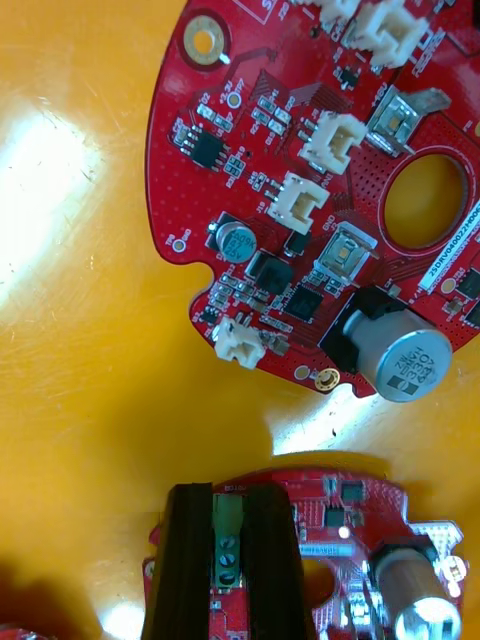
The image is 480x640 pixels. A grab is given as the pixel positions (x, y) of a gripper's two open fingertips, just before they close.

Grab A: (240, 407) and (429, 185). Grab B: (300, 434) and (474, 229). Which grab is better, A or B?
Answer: B

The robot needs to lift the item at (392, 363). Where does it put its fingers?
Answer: [[308, 406], [449, 266]]

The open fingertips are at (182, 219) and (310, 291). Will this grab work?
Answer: No

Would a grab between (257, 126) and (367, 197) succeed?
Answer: Yes

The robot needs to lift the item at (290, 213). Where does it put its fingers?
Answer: [[239, 128], [372, 211]]

